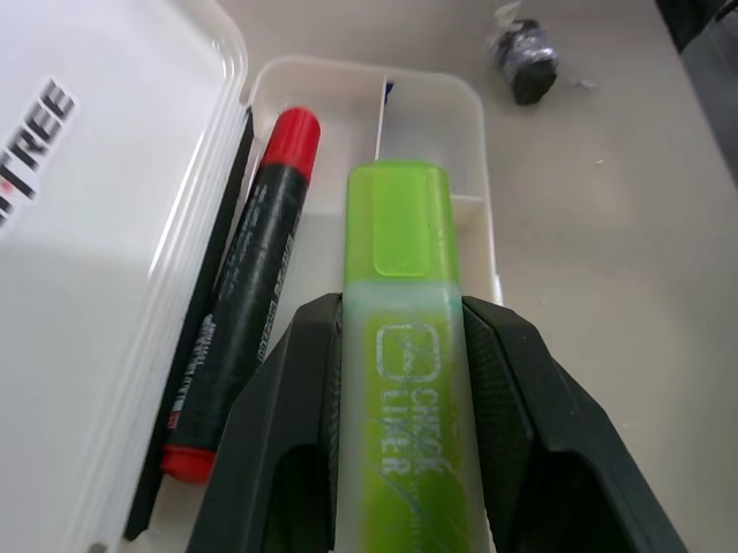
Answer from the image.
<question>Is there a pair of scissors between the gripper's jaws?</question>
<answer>No, there isn't.</answer>
<question>Where along the depth axis is the spot at [69, 82], counting from the camera? Use cm. Round it. Tell me briefly.</question>
<answer>12 cm or so.</answer>
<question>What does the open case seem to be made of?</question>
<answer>Plastic</answer>
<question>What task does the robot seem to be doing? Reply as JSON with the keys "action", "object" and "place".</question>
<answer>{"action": "picking up or putting away", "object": "green highlighter", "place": "white case"}</answer>
<question>In this image, which is closer: the lime-green marker @ [404, 289] or the spot at [705, 98]? Answer in a sentence.</question>
<answer>The lime-green marker @ [404, 289] is closer.</answer>
<question>How far does the red cap @ [291, 137] lie from the point of view of this shot? Use cm. Round it. Tell me briefly.</question>
<answer>16 cm, roughly.</answer>
<question>Distance of the spot at [189, 395] from the lens? Use cm. Round it. Tell me briefly.</question>
<answer>Around 11 cm.</answer>
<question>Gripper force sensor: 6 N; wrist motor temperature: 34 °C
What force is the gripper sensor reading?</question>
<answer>The gripper force sensor reads 6 N.</answer>
